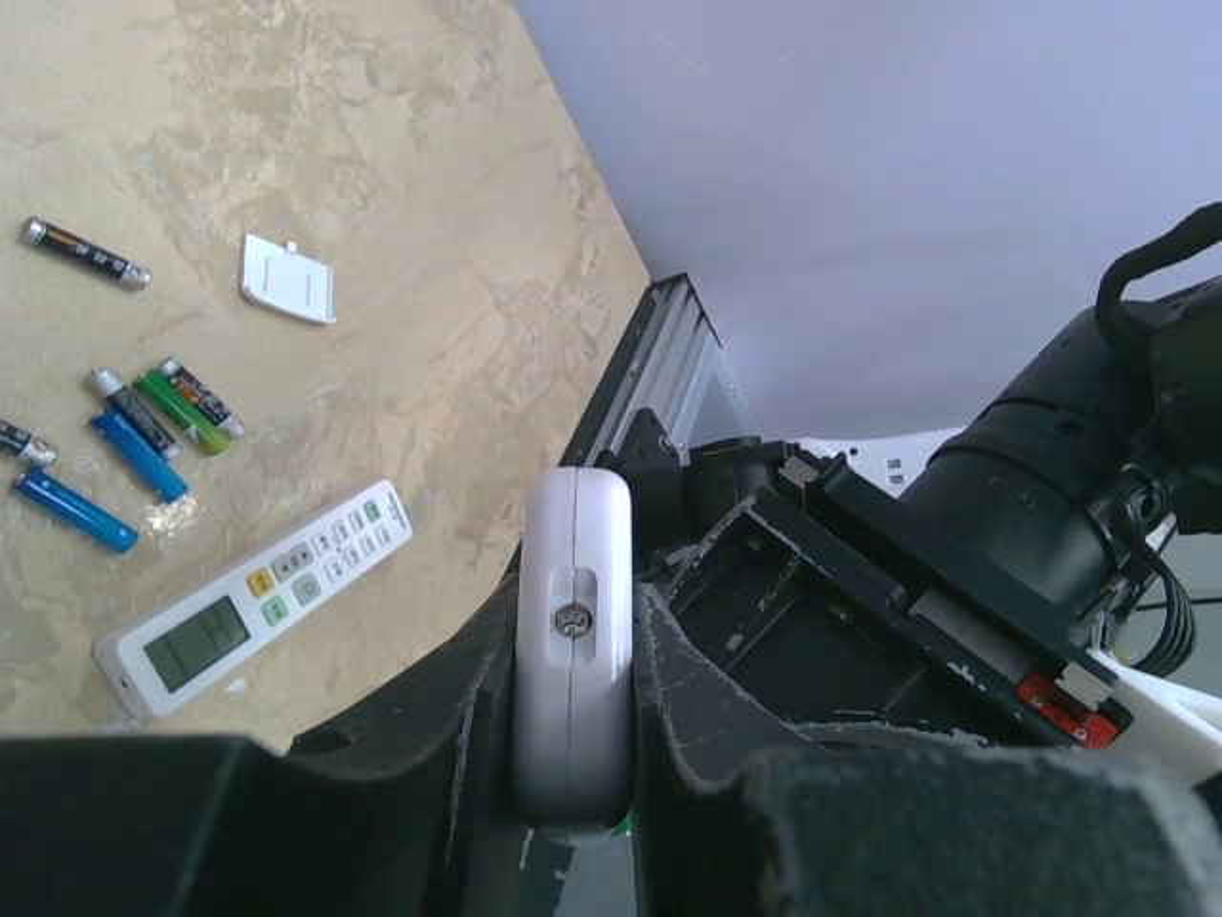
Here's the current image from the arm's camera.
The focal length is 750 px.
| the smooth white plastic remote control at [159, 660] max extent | 147 millimeters |
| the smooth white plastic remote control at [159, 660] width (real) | 35 millimeters |
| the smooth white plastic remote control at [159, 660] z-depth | 276 millimeters |
